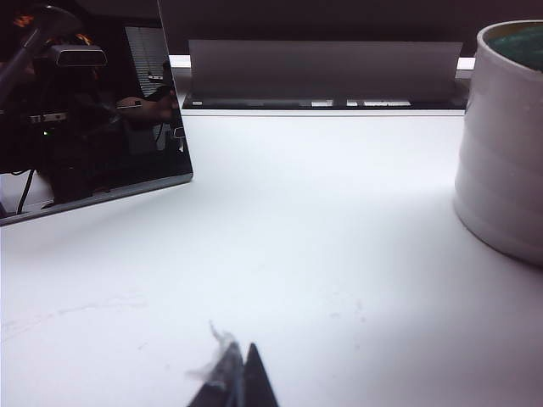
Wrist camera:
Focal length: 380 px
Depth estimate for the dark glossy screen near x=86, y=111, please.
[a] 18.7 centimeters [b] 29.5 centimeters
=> b
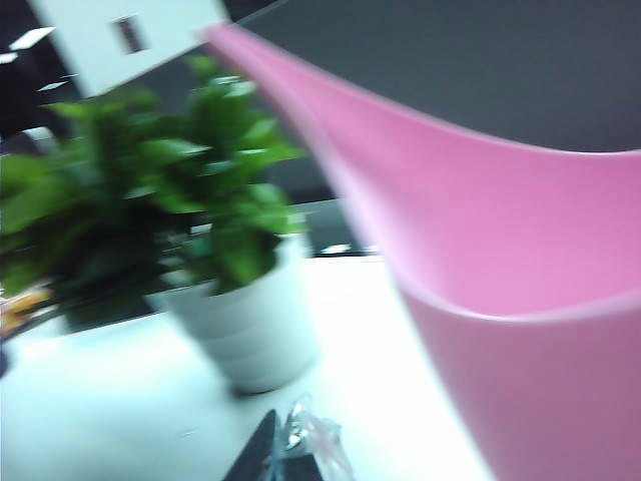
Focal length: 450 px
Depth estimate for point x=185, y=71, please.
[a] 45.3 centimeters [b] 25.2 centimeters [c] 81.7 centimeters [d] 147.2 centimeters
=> c
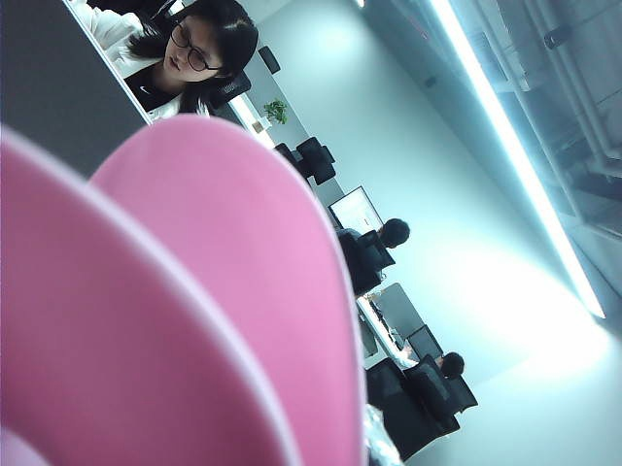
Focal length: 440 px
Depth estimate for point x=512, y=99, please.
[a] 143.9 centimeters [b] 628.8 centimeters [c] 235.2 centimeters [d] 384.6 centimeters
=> d
